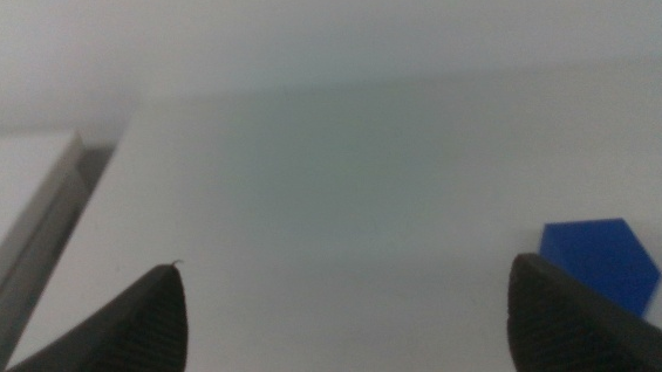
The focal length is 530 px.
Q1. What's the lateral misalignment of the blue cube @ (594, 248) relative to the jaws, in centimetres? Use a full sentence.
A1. For the fingers to line up with the blue cube @ (594, 248), the hand should shift 15.2 centimetres to the right.

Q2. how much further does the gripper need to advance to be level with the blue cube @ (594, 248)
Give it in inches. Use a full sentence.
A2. Along where the gripper points, the separation between its tips and the blue cube @ (594, 248) is 6.8 inches.

